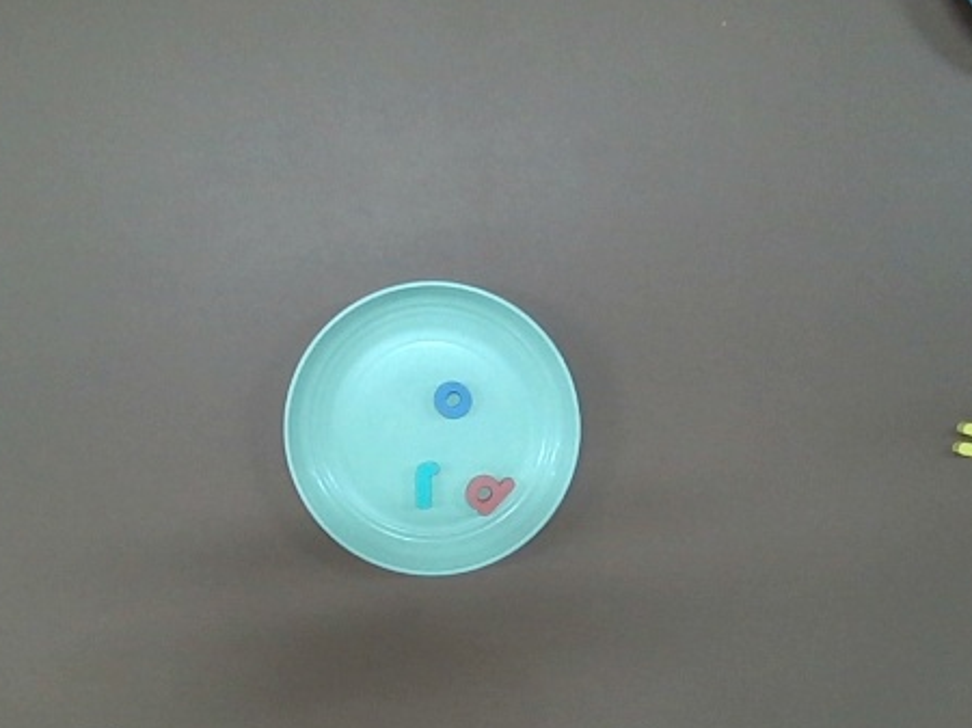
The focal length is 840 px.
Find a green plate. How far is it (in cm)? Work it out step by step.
Position in the image: (428, 372)
Edge pixels: (284, 427), (579, 427)
Span in pixels = 579 - 284 = 295 px
Actual span ≈ 19.7 cm
Depth = focal length × actual span / span in pixels = 840 × 19.7 / 295 = 56.1 cm
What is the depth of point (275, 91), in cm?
55.2
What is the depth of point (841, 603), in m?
0.607
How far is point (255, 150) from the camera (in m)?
0.556
